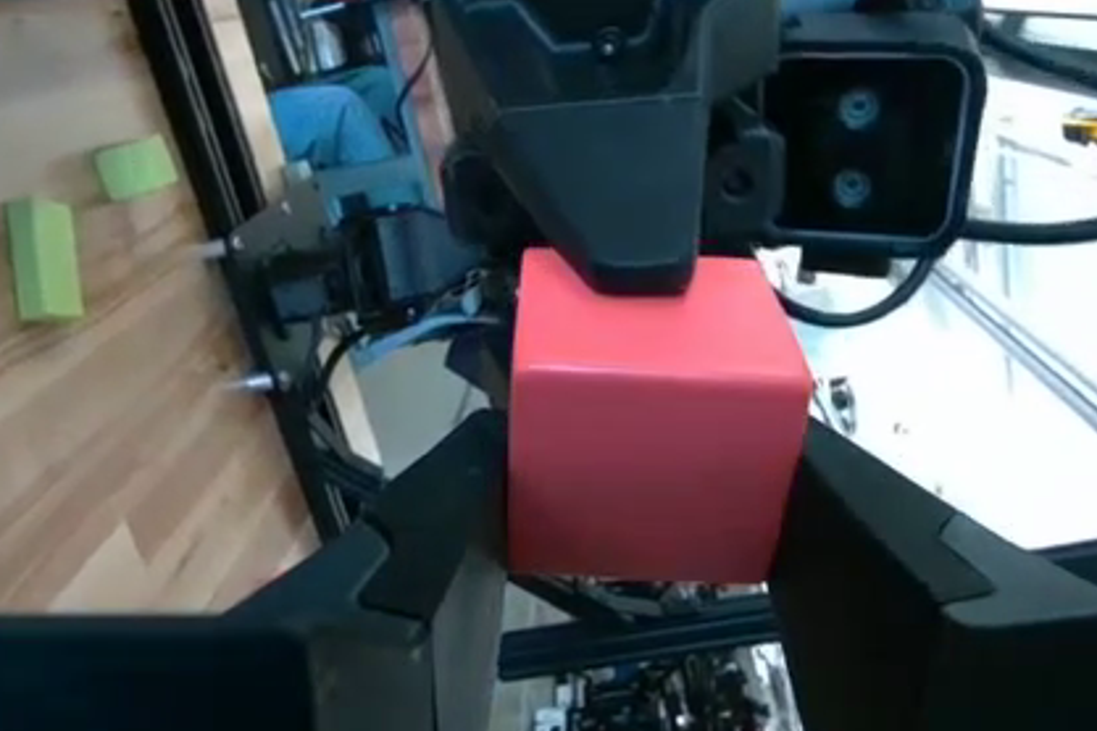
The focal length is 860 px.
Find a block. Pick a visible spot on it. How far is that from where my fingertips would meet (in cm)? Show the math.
Where the fingertips would meet: at (634, 454), depth ≈ 11.0 cm
Block: at (658, 379), depth ≈ 8.7 cm
Forward = object depth - fingertip depth = 8.7 - 11.0 = -2.3 cm
Right of the fingertips ≈ 0.1 cm
Down from the fingertips ≈ -1.1 cm
Distance = √(forward² + right² + down²) = √((-2.3)² + 0.1² + (-1.1)²) = 2.6 cm
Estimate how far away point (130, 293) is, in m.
0.51
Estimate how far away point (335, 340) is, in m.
0.72
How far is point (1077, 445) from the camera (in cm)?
336.5
